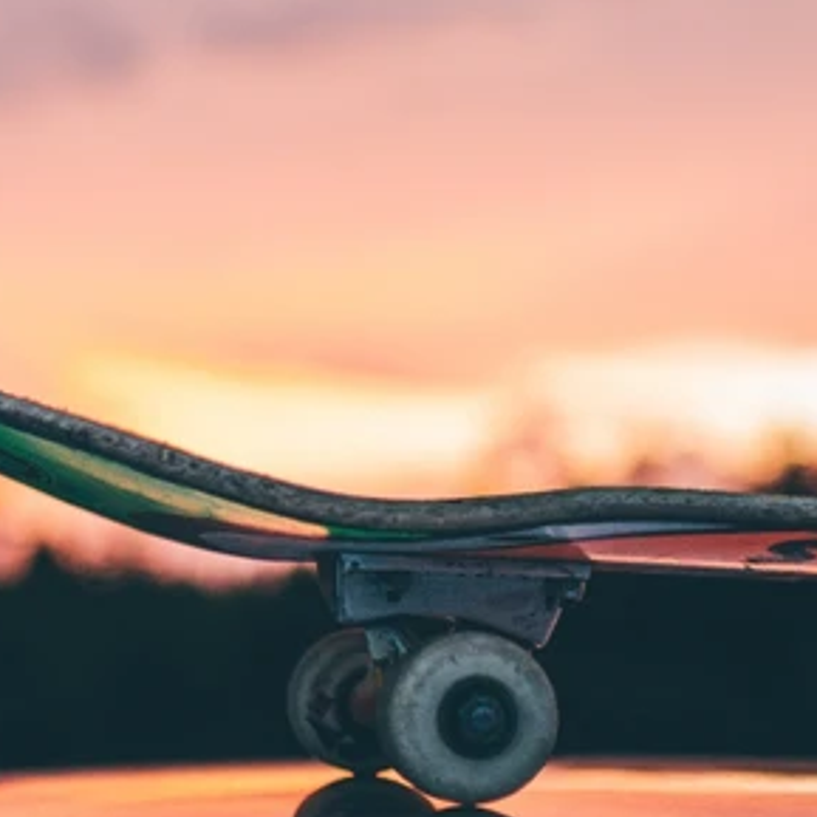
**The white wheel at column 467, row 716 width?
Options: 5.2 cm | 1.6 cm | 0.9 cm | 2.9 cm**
5.2 cm

